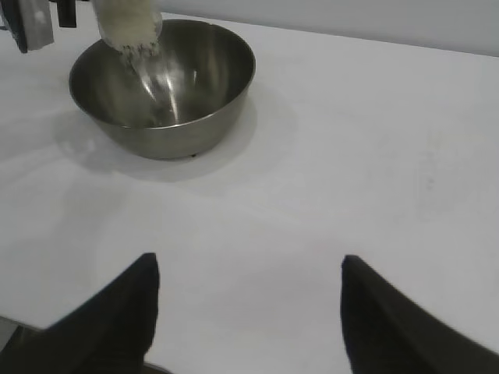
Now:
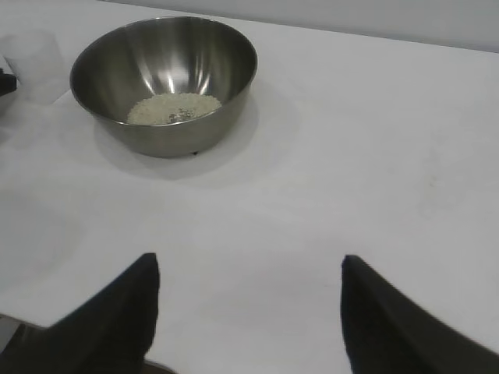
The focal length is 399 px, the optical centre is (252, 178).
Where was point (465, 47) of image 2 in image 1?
[462, 50]
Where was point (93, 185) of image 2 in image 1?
[92, 188]
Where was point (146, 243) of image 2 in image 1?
[144, 245]
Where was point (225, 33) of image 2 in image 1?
[224, 36]
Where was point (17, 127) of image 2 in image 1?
[15, 130]
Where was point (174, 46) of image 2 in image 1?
[173, 50]
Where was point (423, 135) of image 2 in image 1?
[421, 137]
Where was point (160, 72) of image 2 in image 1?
[159, 76]
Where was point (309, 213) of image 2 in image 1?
[308, 214]
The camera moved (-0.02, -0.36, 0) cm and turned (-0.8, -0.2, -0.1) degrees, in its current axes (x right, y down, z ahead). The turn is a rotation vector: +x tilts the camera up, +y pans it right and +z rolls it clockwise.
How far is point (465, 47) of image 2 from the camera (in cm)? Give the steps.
In image 1: (462, 50)
Lens distortion: small
Without the rotation = (462, 50) rotated by (0.8, 0.2, 0.1) degrees = (465, 44)
Parallax in y = 44 - 47 = -3 px, too small to triangulate
Estimated depth: about 63.3 cm
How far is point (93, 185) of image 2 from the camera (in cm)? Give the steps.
In image 1: (92, 188)
Lens distortion: small
Without the rotation = (92, 188) rotated by (0.8, 0.2, 0.1) degrees = (94, 182)
Parallax in y = 182 - 185 = -3 px, too small to triangulate
Estimated depth: about 45.3 cm
